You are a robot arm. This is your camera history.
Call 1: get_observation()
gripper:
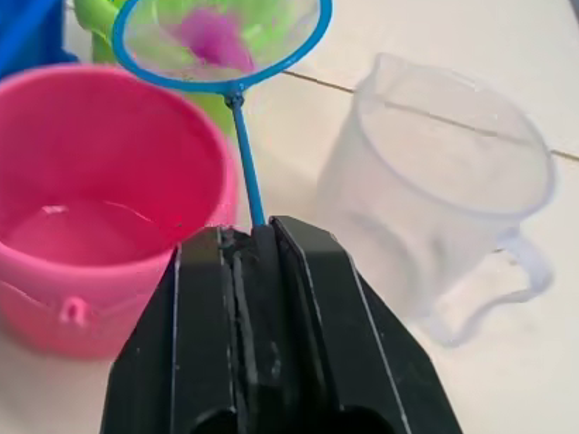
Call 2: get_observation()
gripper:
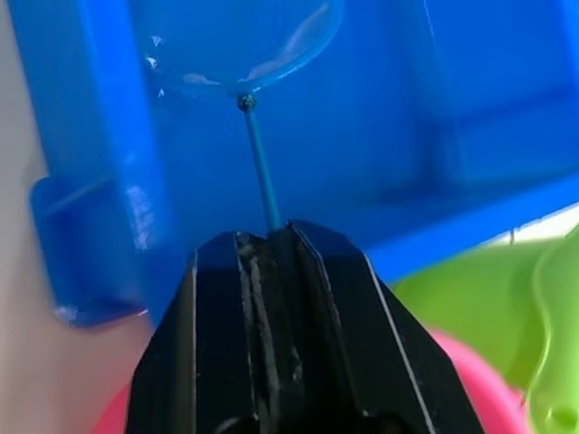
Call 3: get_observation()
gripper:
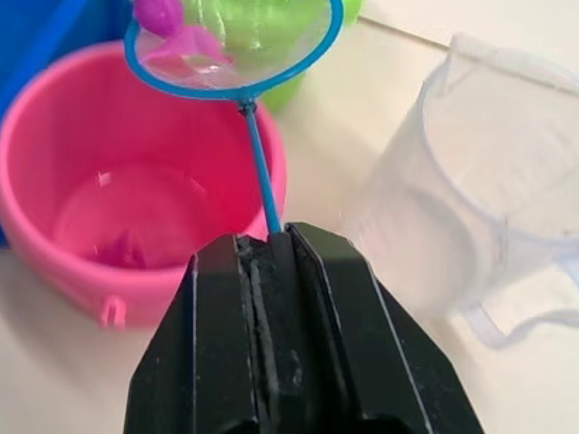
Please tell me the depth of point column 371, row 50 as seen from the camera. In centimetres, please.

36.2 cm

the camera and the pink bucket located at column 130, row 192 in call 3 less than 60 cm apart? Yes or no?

yes

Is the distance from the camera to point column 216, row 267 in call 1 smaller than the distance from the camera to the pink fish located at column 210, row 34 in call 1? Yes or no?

yes

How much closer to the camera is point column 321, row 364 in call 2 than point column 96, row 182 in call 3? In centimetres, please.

20.1 cm

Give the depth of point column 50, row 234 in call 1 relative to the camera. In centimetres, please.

25.5 cm

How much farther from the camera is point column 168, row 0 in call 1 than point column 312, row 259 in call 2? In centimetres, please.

12.9 cm

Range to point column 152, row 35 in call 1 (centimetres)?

20.1 cm

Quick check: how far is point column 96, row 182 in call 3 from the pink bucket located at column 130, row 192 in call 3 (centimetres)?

1.7 cm

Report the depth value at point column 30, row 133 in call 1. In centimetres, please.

22.8 cm

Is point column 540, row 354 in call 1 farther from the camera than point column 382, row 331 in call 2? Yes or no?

yes

